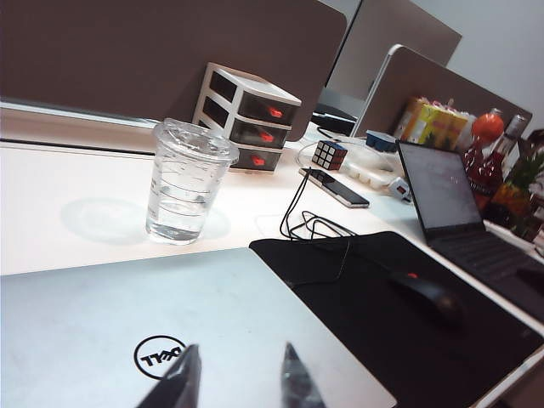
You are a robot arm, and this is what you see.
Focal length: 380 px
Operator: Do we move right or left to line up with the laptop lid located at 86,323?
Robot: left
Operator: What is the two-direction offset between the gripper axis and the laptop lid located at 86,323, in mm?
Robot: left 132 millimeters, down 133 millimeters
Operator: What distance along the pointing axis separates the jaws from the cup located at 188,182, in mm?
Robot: about 303 millimeters
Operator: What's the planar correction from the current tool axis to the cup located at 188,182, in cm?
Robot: left 9.0 centimeters, down 9.7 centimeters
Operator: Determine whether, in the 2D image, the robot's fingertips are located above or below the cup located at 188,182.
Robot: below
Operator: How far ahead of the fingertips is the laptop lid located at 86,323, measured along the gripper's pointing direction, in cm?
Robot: about 13.9 centimeters
